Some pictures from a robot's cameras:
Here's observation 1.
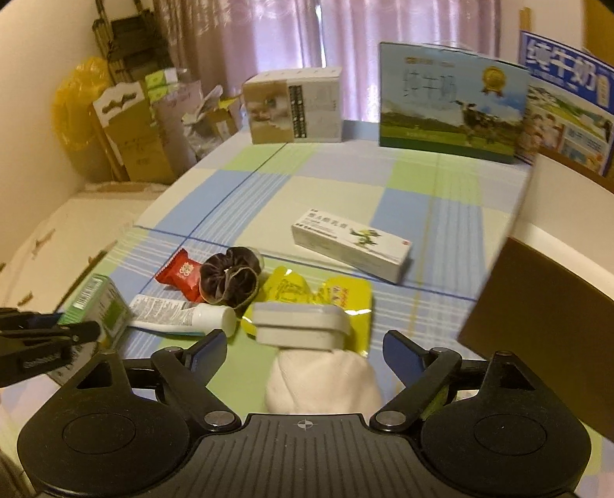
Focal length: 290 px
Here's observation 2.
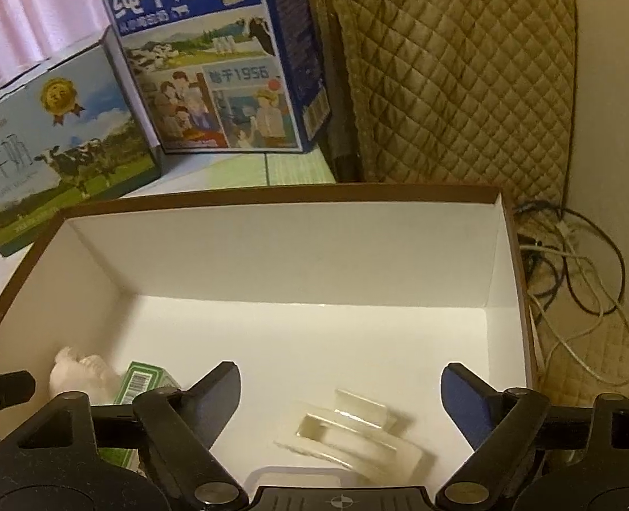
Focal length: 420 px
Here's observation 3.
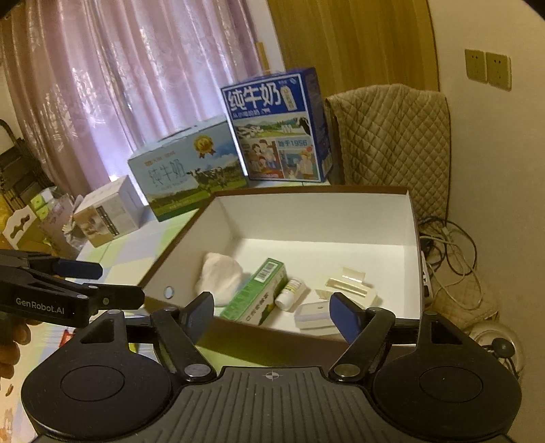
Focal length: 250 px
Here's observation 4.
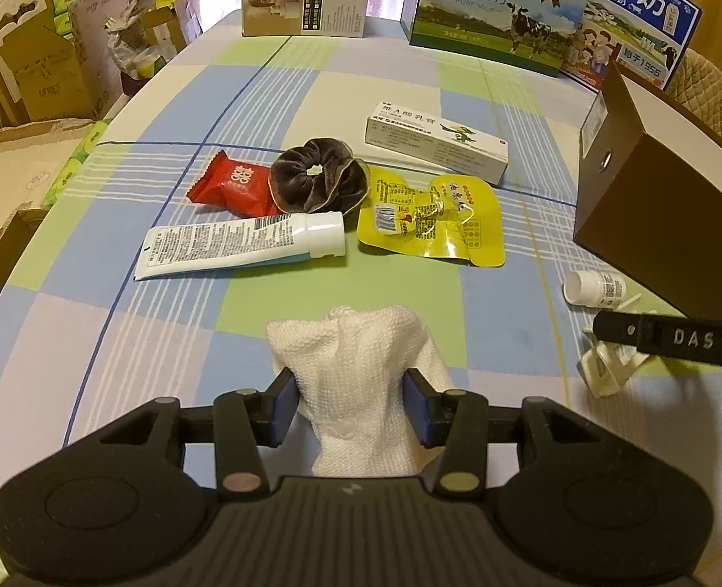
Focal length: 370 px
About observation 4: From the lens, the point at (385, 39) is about 47.5 centimeters away.
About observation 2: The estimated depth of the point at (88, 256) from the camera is 35.2 centimeters.
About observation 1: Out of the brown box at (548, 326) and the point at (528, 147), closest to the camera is the brown box at (548, 326).
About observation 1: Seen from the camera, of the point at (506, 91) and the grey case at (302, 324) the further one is the point at (506, 91).
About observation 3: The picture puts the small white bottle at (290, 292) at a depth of 36.4 centimeters.
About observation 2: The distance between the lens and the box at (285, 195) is 26.6 centimeters.
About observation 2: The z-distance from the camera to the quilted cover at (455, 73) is 55.8 centimeters.
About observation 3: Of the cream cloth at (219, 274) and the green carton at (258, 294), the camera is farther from the cream cloth.
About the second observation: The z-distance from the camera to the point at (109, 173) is 49.8 centimeters.
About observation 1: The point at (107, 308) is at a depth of 22.6 centimeters.
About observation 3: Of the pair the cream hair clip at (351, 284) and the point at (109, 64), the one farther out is the point at (109, 64).
